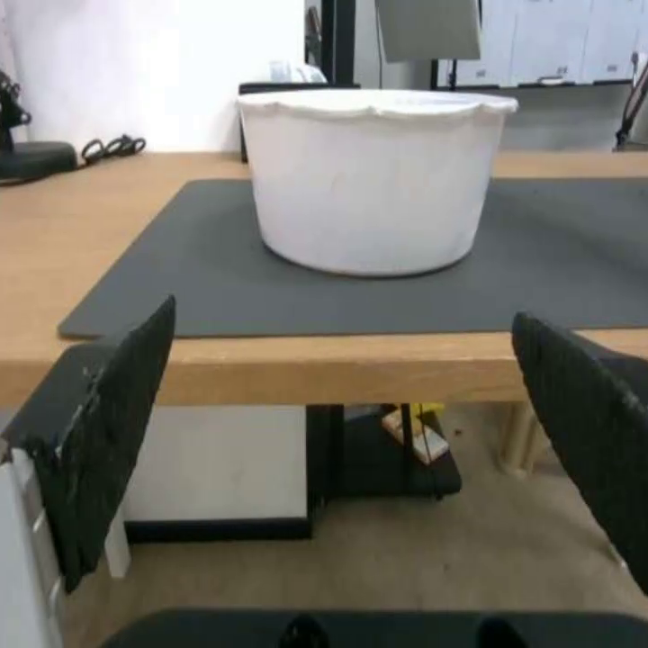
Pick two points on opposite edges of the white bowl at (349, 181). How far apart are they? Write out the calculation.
Real size: about 18.7 cm
Edges: (252, 180), (486, 184)
Apparent size = sqrt((486 - 252)^2 + (184 - 180)^2) = 234 px
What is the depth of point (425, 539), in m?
1.180
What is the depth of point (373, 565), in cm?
111.8
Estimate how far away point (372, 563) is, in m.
1.123
